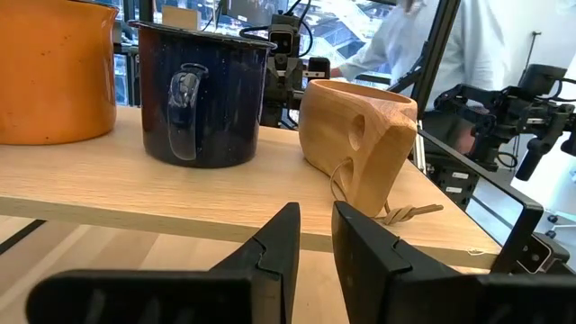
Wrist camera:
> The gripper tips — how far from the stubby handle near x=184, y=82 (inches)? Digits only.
4.3
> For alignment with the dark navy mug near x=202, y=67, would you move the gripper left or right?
left
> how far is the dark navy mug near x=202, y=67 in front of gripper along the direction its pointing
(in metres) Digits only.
0.093
